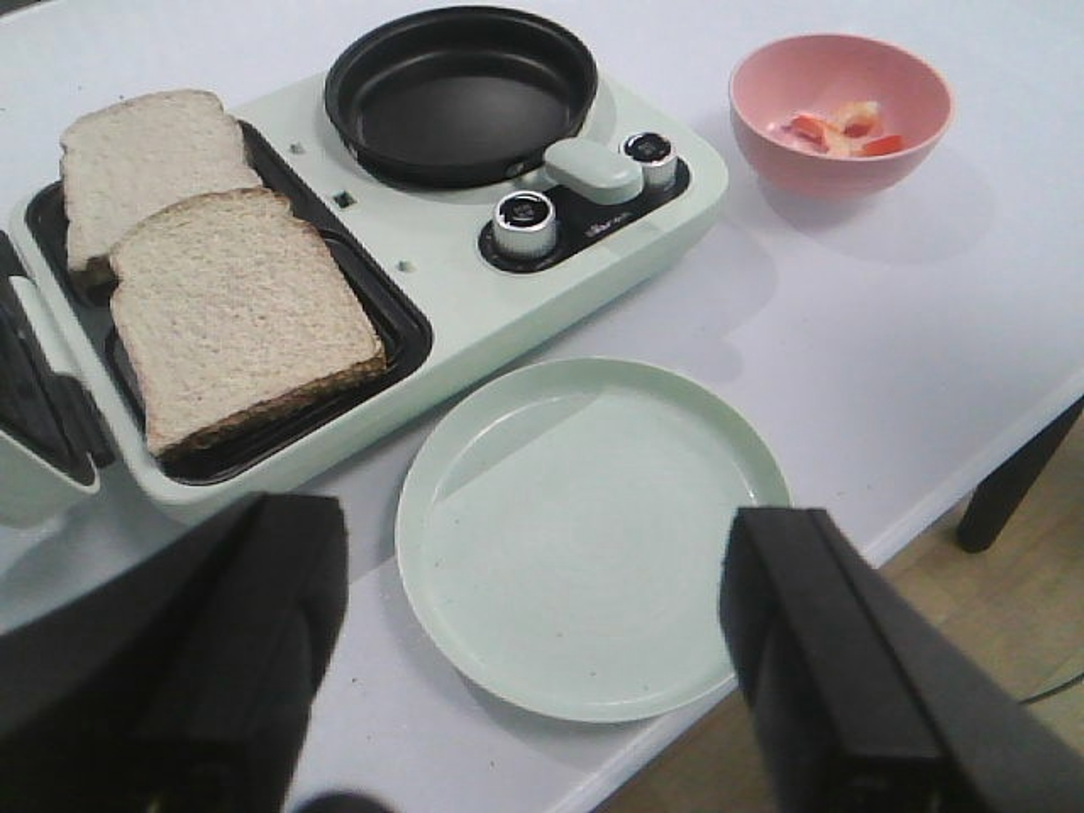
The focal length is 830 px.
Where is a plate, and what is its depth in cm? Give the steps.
Pixel: (569, 500)
Endpoints: (526, 706), (639, 364)
Size in the image = √((639 − 526)² + (706 − 364)²) = 360 px
True size ≈ 18.0 cm
Distance = focal length × true size ÷ size in the image = 830 × 18.0 ÷ 360 = 41.5 cm
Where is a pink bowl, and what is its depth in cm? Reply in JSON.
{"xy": [815, 71], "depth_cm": 56.7}
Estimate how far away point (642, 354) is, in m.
0.473
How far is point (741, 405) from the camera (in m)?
0.450
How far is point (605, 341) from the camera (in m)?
0.479
